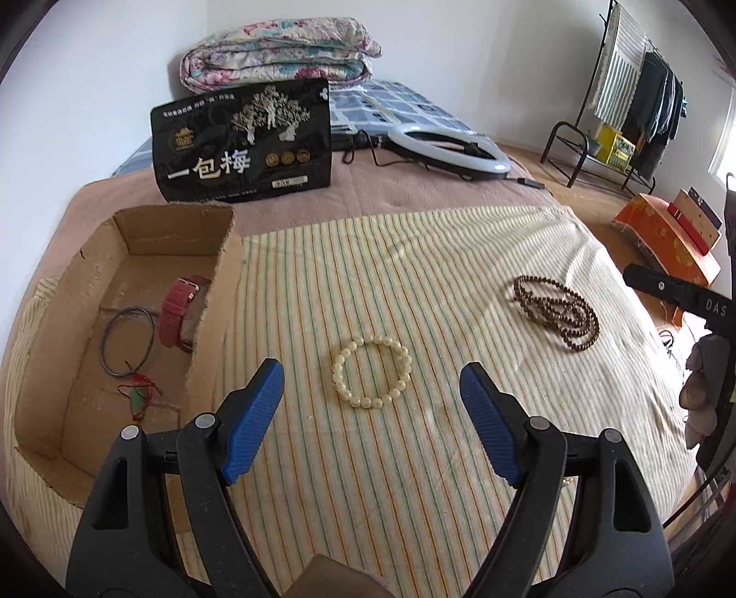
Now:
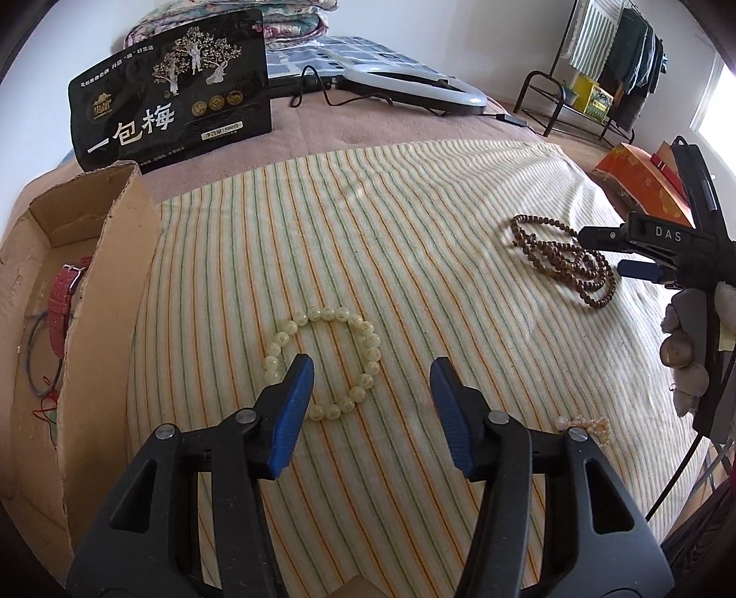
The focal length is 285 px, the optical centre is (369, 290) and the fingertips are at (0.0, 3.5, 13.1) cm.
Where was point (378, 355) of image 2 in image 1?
[409, 369]
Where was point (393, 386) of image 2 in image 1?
[418, 391]
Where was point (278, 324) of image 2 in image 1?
[342, 343]
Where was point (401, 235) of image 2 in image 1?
[430, 288]
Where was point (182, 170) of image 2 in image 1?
[255, 211]
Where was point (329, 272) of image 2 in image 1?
[379, 310]
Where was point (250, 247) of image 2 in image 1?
[320, 285]
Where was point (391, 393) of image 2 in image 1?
[416, 395]
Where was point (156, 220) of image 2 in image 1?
[241, 252]
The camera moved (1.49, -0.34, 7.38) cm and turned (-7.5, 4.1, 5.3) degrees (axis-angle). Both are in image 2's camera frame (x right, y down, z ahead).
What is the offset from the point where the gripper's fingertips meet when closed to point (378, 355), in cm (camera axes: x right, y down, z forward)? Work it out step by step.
In image 1: (409, 369)
Lens distortion: small
With the camera's turn undone = (409, 369) rotated by (7.5, -4.1, -5.3) degrees = (393, 327)
Disparity in y = 327 - 355 = -28 px
Pixels from centre = 327 - 290 = 37 px
Depth = (focal length * move down - pixels from centre * move ahead) / disparity = (285 * (-0.34) - 37 * 7.38) / (-28) = (-96.9 - 273.06) / (-28) = -369.96 / (-28) = 13.2 cm
Right of the camera = (x - centre x) * depth / focal length = (378 - 369) * 13.2 / 285 = 0.4 cm
Down from the camera = (y - centre y) * depth / focal length = (355 - 290) * 13.2 / 285 = 3.0 cm
From the fingertips = (right, down, depth) - fingertips = (0.4, 3.0, 13.2) - (0.0, 3.5, 13.1) = (0.4, -0.5, 0.1) cm
Between the fingers? yes
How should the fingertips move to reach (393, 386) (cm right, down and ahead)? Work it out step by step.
In image 1: (418, 391)
Lens distortion: small
With the camera's turn undone = (418, 391) rotated by (7.5, -4.1, -5.3) degrees = (403, 346)
Disparity in y = 346 - 386 = -40 px
Pixels from centre = 346 - 290 = 56 px
Depth = (focal length * move down - pixels from centre * move ahead) / disparity = (285 * (-0.34) - 56 * 7.38) / (-40) = (-96.9 - 413.28) / (-40) = -510.18 / (-40) = 12.8 cm
Right of the camera: about 1.1 cm
Down from the camera: about 4.5 cm
From the fingertips = (right, down, depth) - fingertips = (1.1, 4.5, 12.8) - (0.0, 3.5, 13.1) = (1.1, 1.0, -0.3) cm
Between the fingers? yes
